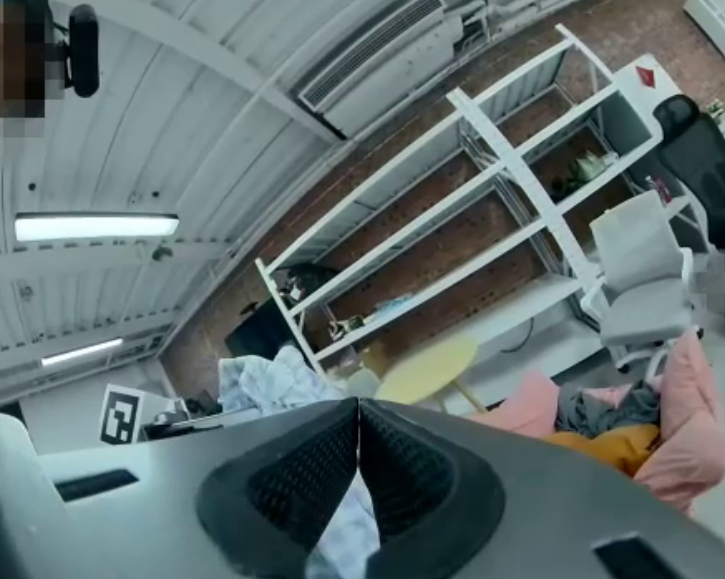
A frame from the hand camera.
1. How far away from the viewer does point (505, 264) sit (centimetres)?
Roughly 193 cm.
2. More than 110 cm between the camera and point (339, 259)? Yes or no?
Yes.
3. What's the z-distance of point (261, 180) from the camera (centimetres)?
Roughly 247 cm.
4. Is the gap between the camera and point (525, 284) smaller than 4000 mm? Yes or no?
Yes.
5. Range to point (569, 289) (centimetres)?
Roughly 125 cm.
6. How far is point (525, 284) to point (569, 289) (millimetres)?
Roughly 641 mm.
